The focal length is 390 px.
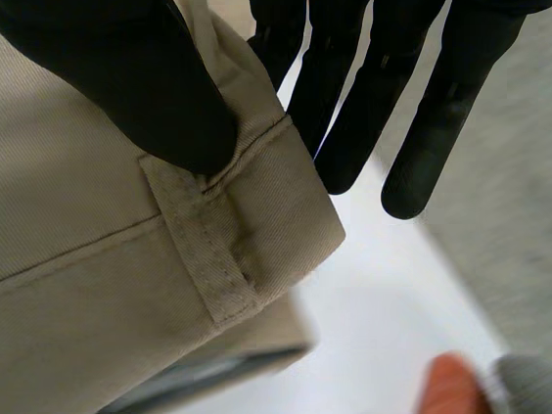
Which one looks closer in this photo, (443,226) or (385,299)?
(385,299)

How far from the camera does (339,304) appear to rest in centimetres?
36.8

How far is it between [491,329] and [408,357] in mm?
252

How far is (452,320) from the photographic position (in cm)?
48.8

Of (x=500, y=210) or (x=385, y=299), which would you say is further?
(x=500, y=210)

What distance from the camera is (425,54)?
22.20 inches

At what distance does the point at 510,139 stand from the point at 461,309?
0.244 m

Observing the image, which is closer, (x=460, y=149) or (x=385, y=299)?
(x=385, y=299)

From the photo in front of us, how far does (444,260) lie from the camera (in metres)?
0.586

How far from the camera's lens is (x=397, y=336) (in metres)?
0.398

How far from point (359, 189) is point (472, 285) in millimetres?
245

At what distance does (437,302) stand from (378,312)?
0.442 ft

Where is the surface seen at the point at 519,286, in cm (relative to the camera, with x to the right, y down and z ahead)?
(34.6, 11.3, 53.7)

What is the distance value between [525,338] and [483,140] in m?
0.290

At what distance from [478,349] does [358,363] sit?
243mm

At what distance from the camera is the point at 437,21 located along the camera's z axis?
550mm

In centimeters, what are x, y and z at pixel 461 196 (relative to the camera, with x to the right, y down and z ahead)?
(27.5, -1.6, 56.4)

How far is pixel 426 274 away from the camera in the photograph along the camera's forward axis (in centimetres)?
50.4

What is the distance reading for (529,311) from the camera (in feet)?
1.751

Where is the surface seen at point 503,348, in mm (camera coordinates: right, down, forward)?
(333, 208, 554)

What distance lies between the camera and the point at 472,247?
0.564 m
